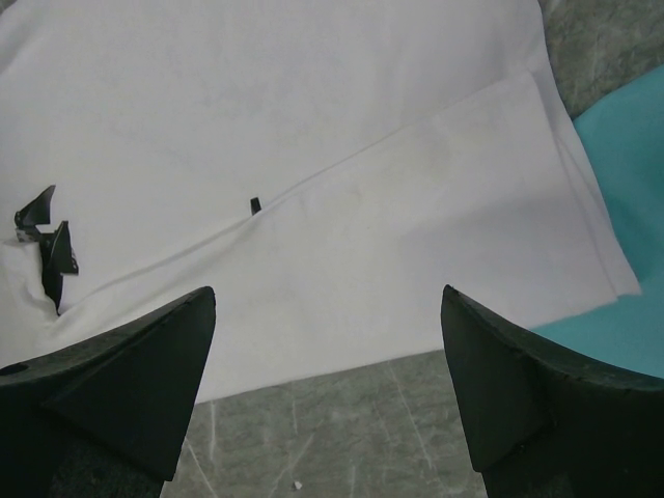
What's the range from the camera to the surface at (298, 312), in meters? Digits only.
0.302
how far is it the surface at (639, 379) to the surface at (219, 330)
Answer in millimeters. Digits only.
299
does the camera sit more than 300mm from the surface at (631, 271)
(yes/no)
no
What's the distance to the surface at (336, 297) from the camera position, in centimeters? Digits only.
29.0
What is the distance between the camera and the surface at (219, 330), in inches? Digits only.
12.8
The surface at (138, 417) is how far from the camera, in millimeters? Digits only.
94
